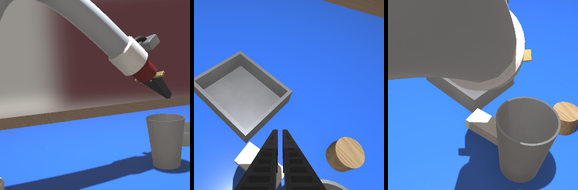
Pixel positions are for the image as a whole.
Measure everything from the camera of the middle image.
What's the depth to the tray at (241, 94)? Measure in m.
0.309 m
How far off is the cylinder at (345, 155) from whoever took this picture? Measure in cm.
25.0 cm
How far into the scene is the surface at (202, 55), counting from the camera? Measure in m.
0.345 m
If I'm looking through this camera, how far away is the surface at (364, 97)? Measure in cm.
37.6 cm
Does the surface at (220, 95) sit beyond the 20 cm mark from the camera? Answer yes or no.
yes
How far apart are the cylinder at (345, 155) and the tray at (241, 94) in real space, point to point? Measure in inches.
8.3 in
